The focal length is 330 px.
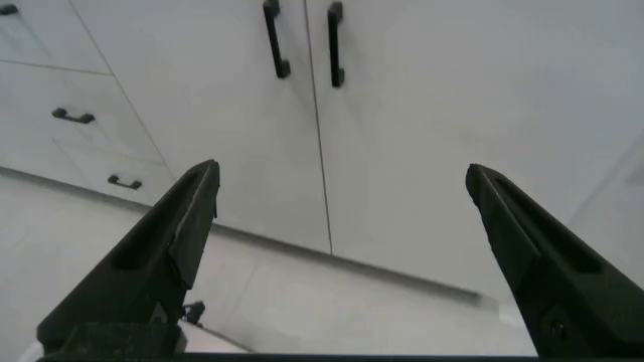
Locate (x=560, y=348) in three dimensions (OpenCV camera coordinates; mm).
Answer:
(56, 39, 75)

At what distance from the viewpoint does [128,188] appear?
933 mm

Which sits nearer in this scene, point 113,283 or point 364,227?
point 113,283

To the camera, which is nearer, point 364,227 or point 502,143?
point 502,143

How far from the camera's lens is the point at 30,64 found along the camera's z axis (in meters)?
0.656

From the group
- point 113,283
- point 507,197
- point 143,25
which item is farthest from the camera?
point 143,25

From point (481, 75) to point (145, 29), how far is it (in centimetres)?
47.1

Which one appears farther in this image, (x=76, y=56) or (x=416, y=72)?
(x=76, y=56)

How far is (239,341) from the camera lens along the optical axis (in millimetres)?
784

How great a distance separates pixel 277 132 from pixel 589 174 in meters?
0.454

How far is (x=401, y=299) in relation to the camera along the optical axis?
0.793 metres

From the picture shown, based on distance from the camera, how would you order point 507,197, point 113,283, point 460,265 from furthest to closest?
point 460,265 > point 507,197 > point 113,283

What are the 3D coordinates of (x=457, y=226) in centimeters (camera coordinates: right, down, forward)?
(25.0, 8.8, 59.3)

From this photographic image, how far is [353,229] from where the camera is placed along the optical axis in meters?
0.712

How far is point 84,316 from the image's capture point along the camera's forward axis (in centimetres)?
6.4

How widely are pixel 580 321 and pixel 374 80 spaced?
0.397 m

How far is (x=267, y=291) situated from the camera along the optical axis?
852 mm

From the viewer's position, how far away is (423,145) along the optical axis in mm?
486

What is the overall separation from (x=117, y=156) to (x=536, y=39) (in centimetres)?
87.1

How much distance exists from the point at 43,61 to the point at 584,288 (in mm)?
850

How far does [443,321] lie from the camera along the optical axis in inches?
29.48

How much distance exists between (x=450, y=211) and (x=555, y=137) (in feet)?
0.674

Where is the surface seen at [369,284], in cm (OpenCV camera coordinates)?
(12.8, 26.6, 82.6)
